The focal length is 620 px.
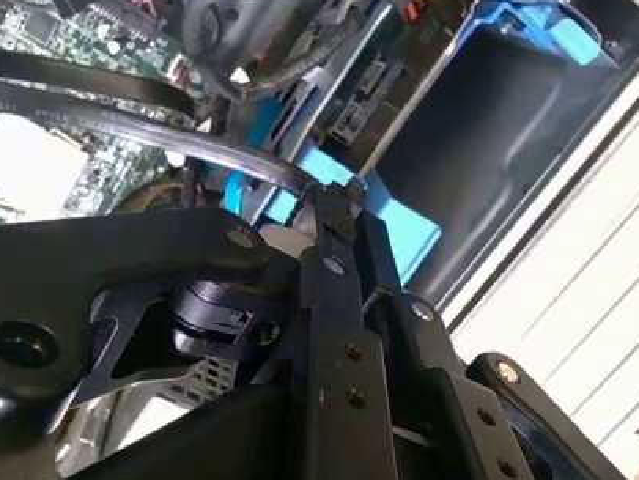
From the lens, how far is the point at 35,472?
0.066 m

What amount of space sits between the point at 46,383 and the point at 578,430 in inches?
3.37

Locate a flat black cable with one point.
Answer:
[99, 120]

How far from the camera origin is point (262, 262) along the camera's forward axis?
109mm

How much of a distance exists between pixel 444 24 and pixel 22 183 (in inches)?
9.06

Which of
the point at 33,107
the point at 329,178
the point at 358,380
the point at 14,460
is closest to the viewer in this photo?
the point at 14,460

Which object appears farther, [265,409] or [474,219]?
[474,219]

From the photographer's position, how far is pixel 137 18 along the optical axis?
0.954 feet

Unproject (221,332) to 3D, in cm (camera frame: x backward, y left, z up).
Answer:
(-10.6, 1.7, -1.6)

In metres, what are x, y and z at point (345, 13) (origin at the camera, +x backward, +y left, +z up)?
(-0.204, -0.008, 0.074)

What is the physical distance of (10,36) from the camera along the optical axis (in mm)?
291

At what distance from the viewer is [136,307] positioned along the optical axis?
0.305ft

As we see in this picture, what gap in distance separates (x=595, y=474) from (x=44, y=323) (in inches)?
3.24

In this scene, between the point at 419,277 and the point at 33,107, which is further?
the point at 419,277

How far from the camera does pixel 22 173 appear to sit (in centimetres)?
30.9

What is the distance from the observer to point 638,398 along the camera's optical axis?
44.7cm

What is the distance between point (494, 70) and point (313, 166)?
0.121 m

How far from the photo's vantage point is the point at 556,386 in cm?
43.3
